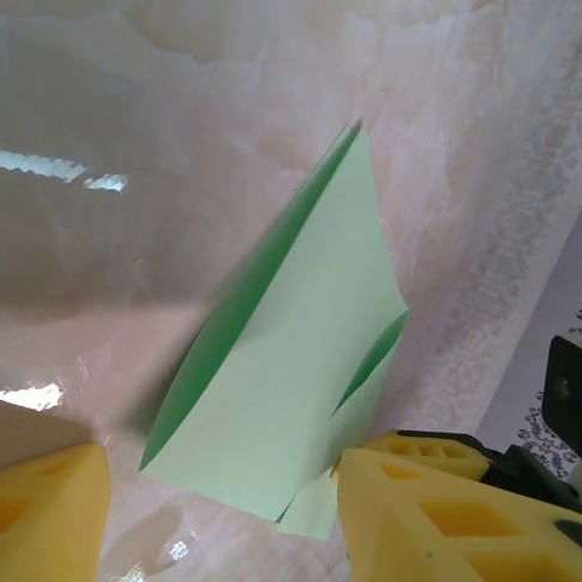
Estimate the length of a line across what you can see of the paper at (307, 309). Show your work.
True span ~ 10.9 cm
Endpoints: (230, 504), (369, 154)
Apparent span = sqrt((369 - 230)**2 + (504 - 154)**2) = 377 px
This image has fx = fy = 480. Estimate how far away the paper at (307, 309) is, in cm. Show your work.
Distance = focal length * true span / apparent span = 480 * 10.9 / 377 = 13.9 cm
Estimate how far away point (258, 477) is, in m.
0.151
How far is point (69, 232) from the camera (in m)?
0.071
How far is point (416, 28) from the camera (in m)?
0.122
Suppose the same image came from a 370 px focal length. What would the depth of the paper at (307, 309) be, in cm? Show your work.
Distance = focal length * true span / apparent span = 370 * 10.9 / 377 = 10.7 cm
